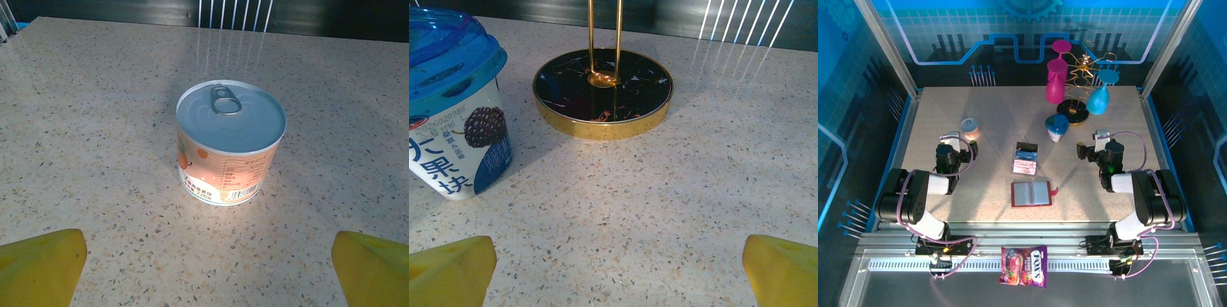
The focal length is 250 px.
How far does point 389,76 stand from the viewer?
34.7 centimetres

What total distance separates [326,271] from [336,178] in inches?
3.32

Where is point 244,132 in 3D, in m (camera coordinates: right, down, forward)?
(0.026, -0.013, 0.161)

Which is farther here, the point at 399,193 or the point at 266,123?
the point at 399,193

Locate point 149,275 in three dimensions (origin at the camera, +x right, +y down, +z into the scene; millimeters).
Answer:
(-34, 76, 155)

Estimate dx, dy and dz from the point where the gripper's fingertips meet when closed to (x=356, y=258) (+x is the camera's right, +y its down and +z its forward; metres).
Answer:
(0.047, -0.001, -0.015)

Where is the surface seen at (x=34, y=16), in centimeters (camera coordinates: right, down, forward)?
(-28.2, -22.6, 40.9)

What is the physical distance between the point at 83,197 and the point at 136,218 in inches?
1.79

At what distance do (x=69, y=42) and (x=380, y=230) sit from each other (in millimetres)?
429

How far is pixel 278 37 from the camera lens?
0.41 metres

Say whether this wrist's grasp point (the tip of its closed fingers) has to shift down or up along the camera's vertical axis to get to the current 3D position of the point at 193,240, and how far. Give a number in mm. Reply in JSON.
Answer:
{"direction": "down", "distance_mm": 26}

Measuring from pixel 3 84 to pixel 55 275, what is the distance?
0.29m

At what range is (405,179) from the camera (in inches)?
8.71

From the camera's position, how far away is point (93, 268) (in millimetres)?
155

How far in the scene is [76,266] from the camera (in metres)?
0.09

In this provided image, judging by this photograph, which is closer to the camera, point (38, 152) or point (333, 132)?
point (38, 152)

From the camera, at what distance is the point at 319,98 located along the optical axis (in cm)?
29.7

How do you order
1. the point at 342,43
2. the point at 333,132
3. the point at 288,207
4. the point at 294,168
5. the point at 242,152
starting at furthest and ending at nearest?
the point at 342,43
the point at 333,132
the point at 294,168
the point at 288,207
the point at 242,152

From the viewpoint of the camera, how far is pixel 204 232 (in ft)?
0.58

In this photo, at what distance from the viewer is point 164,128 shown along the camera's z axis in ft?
0.81

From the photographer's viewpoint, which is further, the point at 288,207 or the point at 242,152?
the point at 288,207

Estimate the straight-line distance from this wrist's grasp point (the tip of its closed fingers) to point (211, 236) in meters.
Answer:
0.09

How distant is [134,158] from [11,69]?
0.22 m

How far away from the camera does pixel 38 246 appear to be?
0.08m

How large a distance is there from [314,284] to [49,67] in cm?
35.6

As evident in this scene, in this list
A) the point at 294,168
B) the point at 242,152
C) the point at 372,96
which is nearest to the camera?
the point at 242,152

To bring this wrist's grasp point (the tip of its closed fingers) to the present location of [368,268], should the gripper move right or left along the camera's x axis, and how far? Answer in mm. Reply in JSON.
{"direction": "right", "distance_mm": 47}
